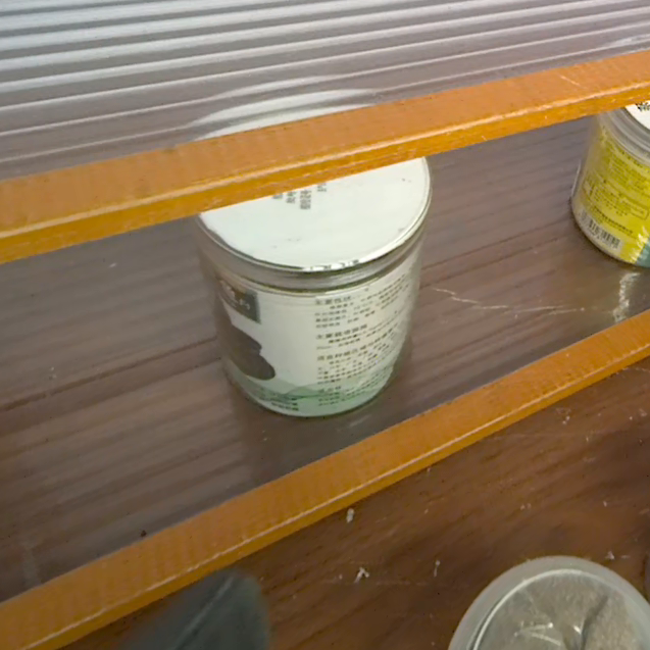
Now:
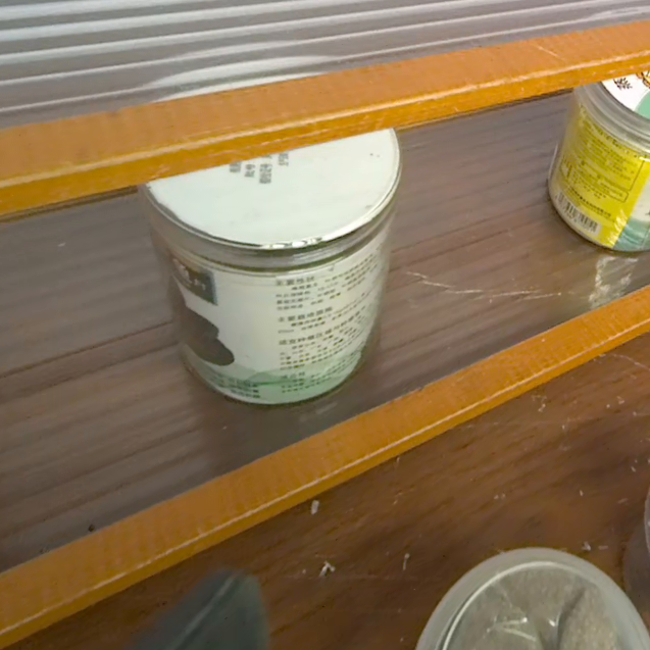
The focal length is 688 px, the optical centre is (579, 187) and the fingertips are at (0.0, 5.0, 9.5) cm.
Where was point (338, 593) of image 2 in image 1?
[372, 598]
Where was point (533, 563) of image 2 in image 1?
[558, 571]
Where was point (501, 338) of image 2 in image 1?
[527, 352]
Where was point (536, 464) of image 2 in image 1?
[561, 475]
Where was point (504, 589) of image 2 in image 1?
[531, 595]
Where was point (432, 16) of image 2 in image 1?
[461, 48]
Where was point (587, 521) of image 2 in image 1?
[610, 531]
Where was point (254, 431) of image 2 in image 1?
[293, 442]
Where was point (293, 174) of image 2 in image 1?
[331, 199]
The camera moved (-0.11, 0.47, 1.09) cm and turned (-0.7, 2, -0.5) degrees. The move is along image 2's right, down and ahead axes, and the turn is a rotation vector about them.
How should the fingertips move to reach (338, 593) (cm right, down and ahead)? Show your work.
Same point in image 1: (372, 598)
Lens distortion: small
Without the rotation = (372, 598) rotated by (0.7, -2, 0.5) degrees = (344, 589)
Disparity in x = 344 - 338 = 6 px, too small to triangulate
Estimated depth ≈ 25.9 cm
Right of the camera ≈ -9.1 cm
Down from the camera ≈ 14.2 cm
From the fingertips = (right, down, depth) - fingertips = (-9.1, 14.2, 25.9) - (0.0, 5.0, 9.5) = (-9.1, 9.2, 16.4) cm
Between the fingers? no
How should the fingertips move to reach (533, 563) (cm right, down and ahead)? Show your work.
Same point in image 1: (558, 571)
Lens distortion: small
Without the rotation = (558, 571) rotated by (0.7, -2, 0.5) degrees = (531, 560)
Disparity in y = 560 - 563 = -3 px, too small to triangulate
Estimated depth ≈ 22.8 cm
Right of the camera ≈ -1.6 cm
Down from the camera ≈ 11.6 cm
From the fingertips = (right, down, depth) - fingertips = (-1.6, 11.6, 22.8) - (0.0, 5.0, 9.5) = (-1.6, 6.6, 13.3) cm
Between the fingers? no
